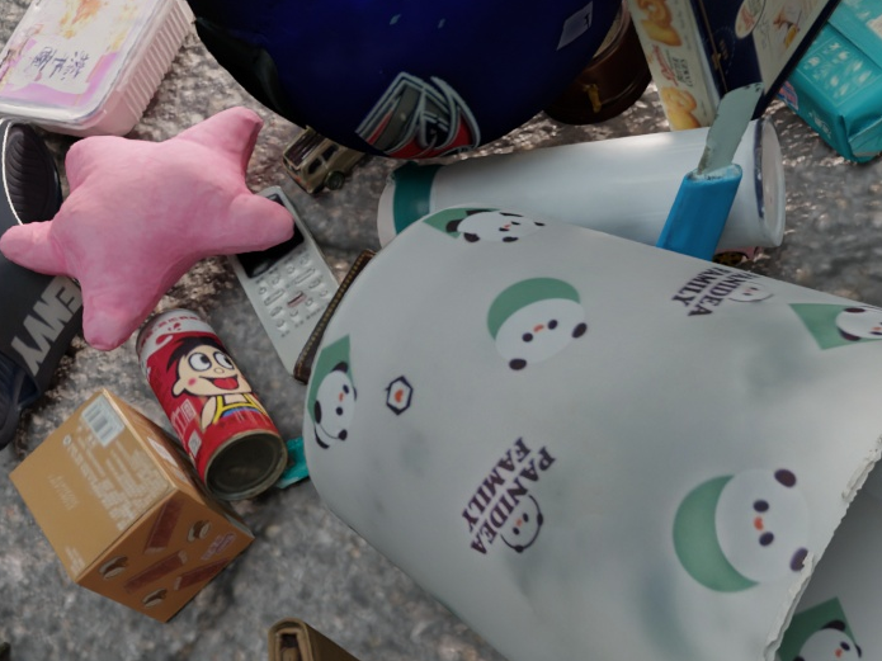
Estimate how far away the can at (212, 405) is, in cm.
72.4
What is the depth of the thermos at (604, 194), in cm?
64.7
